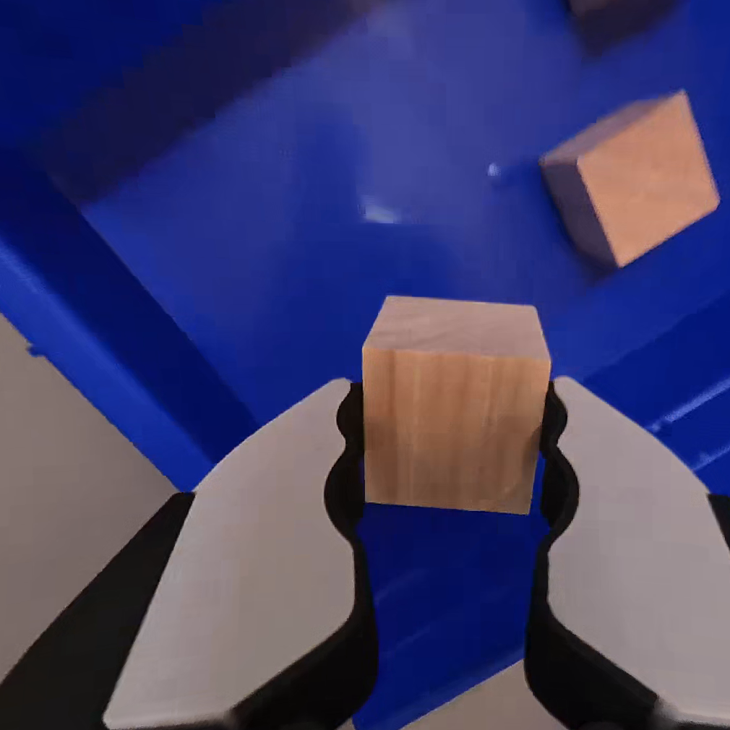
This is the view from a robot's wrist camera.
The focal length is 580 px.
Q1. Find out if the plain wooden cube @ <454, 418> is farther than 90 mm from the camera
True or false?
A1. true

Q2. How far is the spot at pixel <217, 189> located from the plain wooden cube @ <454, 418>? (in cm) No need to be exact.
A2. 14 cm

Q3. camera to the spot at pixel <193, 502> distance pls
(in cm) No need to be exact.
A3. 9 cm

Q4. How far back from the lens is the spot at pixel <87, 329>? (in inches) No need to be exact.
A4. 7 in

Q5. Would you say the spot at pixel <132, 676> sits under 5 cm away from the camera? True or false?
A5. false

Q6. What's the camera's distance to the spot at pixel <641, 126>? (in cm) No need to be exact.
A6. 18 cm

